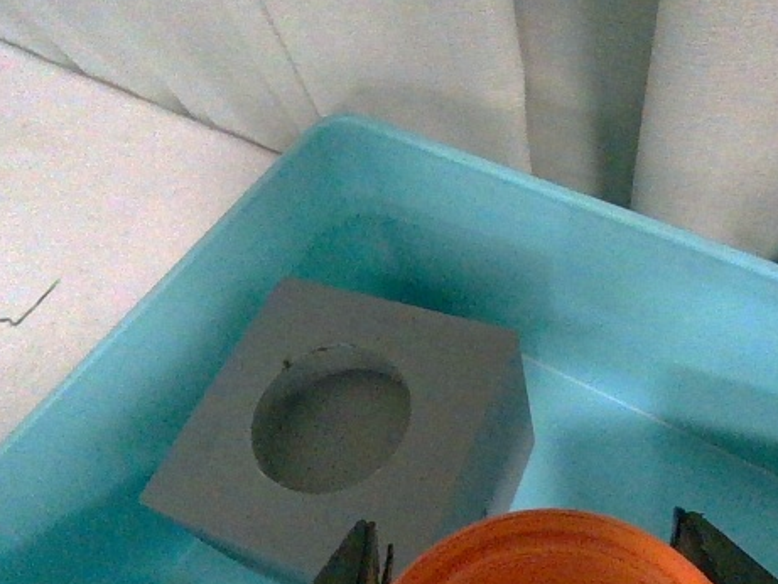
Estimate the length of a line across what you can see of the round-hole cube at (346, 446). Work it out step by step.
True size ≈ 9.4 cm
Edges: (297, 577), (400, 306)
Size in the image = √((400 − 297)² + (577 − 306)²) = 290 px
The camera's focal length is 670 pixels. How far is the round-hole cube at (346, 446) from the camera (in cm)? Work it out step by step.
Depth = focal length × true size / size in the image = 670 × 9.4 / 290 = 21.7 cm
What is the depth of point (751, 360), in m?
0.222
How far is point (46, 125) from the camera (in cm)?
46.6
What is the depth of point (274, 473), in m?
0.209
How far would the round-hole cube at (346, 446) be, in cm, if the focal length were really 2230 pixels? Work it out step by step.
Depth = focal length × true size / size in the image = 2230 × 9.4 / 290 = 72.3 cm
